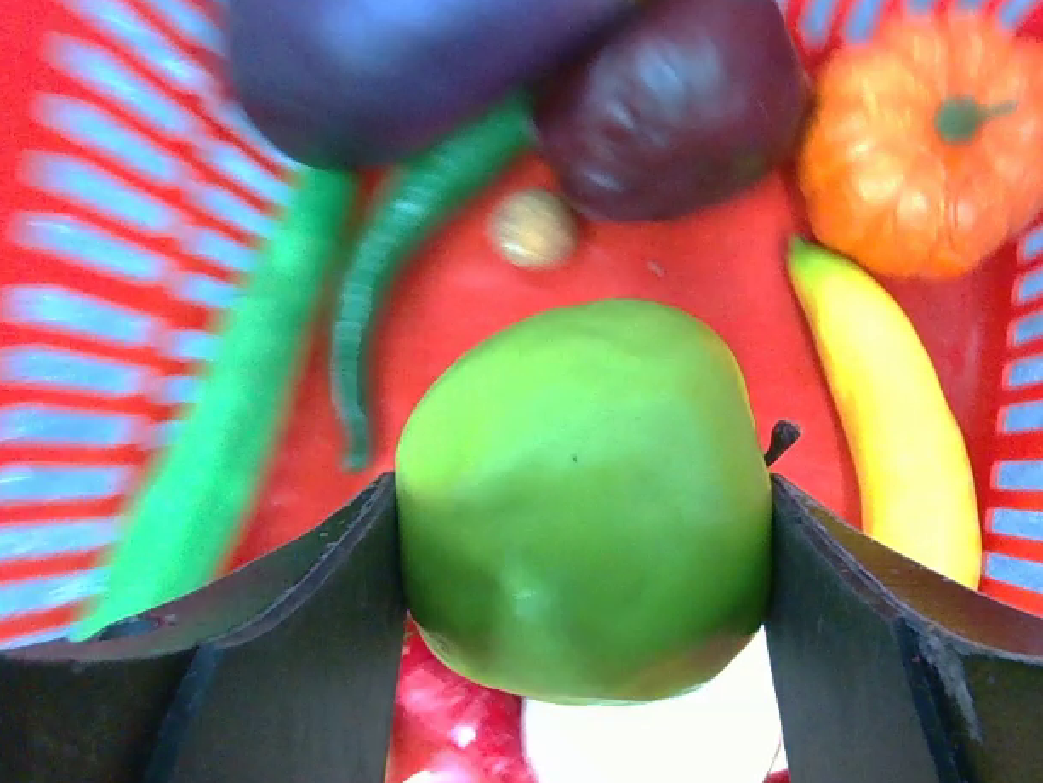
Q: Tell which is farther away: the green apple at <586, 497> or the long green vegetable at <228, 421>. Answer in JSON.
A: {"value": "long green vegetable"}
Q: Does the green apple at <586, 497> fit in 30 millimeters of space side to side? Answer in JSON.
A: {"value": false}
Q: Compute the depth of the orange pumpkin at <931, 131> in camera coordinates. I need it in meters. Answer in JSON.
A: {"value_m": 0.210}
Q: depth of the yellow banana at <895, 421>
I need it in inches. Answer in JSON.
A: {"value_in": 8.7}
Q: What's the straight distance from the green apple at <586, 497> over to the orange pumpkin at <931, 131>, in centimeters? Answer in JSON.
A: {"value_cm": 16.7}
